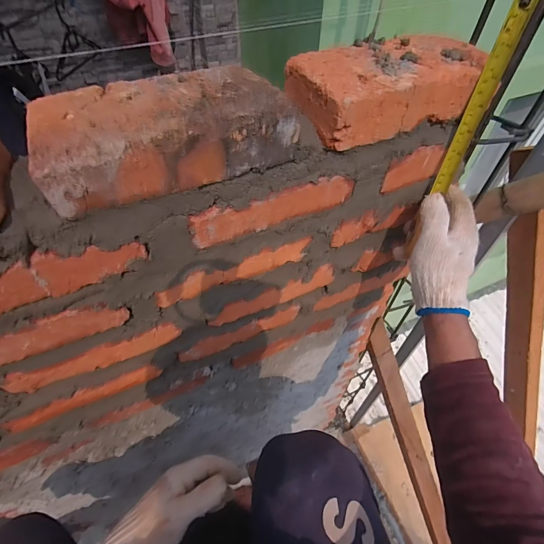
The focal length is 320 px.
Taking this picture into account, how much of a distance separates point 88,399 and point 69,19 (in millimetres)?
1359

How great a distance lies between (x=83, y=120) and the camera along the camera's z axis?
0.240m

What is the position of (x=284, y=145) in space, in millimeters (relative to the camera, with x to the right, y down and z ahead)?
(11, -107, 275)

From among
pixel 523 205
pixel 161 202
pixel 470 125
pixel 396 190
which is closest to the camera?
pixel 161 202

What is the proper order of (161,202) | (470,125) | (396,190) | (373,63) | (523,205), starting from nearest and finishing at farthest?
(161,202)
(373,63)
(470,125)
(396,190)
(523,205)

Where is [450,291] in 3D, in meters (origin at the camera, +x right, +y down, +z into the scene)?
(0.192, 0.021, 0.348)

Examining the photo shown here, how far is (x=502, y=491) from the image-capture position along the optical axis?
27.5cm

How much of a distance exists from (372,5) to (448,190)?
2.662ft

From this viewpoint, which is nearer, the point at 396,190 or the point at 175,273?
the point at 175,273

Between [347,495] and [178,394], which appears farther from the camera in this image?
[178,394]

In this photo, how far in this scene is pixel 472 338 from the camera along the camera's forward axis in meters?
0.339

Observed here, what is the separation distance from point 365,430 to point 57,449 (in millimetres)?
1706

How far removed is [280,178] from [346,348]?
20.98 inches

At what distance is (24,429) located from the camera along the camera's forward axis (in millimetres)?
423

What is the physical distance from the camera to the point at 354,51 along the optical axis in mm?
323

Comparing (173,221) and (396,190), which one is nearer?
(173,221)

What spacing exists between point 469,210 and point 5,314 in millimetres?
478

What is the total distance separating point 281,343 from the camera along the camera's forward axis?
55.3 cm

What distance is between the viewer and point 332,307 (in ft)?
1.772

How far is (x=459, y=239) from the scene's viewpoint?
360mm

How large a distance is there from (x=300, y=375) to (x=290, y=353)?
5.31 inches

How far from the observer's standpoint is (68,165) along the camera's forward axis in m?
0.215

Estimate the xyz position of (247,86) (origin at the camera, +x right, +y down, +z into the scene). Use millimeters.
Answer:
(-21, -160, 281)
